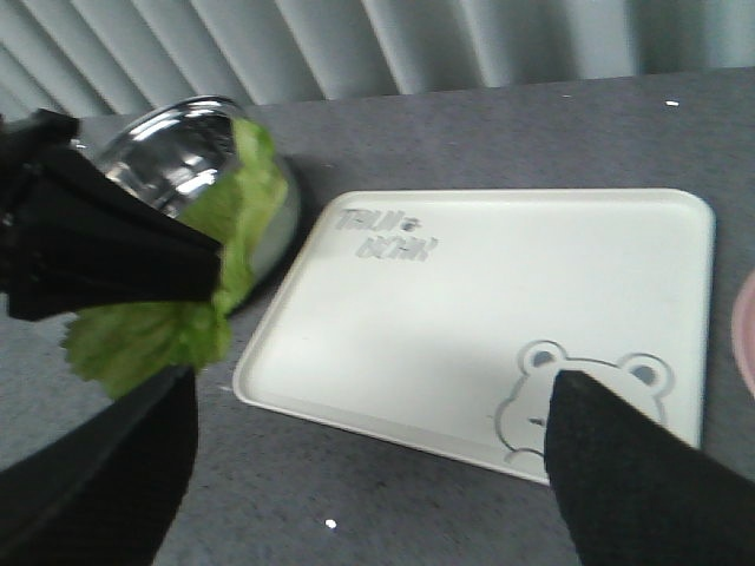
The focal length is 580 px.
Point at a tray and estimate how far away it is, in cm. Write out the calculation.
Pixel: (531, 272)
Edges: (253, 336), (707, 336)
Apparent size = 707 - 253 = 454 px
Actual size ~ 38.1 cm
Distance = focal length * actual size / apparent size = 580 * 38.1 / 454 = 48.7 cm
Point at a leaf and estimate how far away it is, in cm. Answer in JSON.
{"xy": [146, 335], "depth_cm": 25.2}
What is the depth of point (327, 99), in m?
0.86
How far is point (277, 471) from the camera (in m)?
0.47
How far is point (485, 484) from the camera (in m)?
0.40
